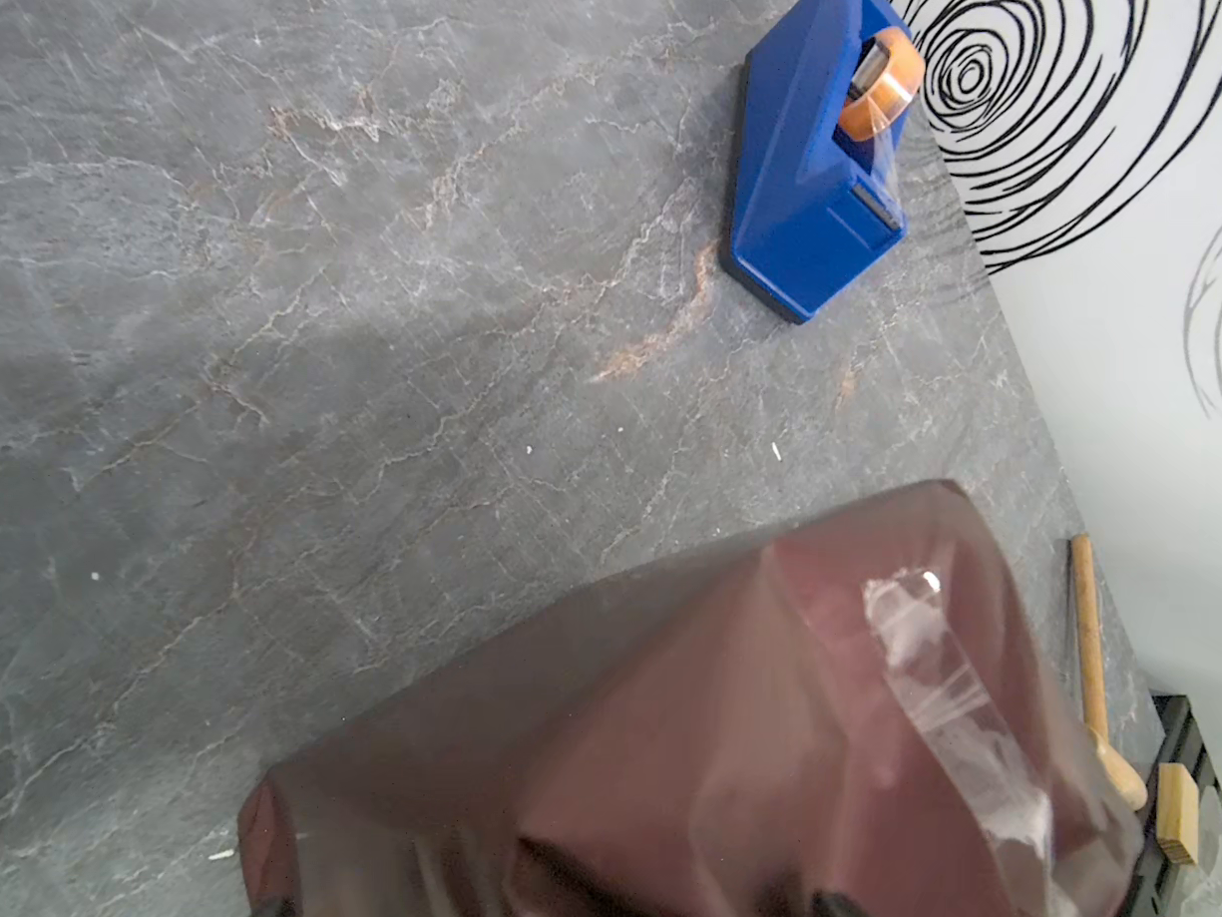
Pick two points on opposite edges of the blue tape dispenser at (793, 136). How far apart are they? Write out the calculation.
Actual size ≈ 8.1 cm
Edges: (735, 130), (897, 147)
Size in the image = sqrt((897 - 735)^2 + (147 - 130)^2) = 163 px
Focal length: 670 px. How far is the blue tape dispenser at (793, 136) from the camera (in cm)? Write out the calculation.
Distance from the camera = focal length * actual size / size in the image = 670 * 8.1 / 163 = 33.3 cm
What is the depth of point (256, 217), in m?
0.207
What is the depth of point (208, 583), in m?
0.180
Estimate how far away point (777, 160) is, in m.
0.325
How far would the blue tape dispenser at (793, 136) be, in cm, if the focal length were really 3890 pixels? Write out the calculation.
Distance from the camera = focal length * actual size / size in the image = 3890 * 8.1 / 163 = 193.3 cm
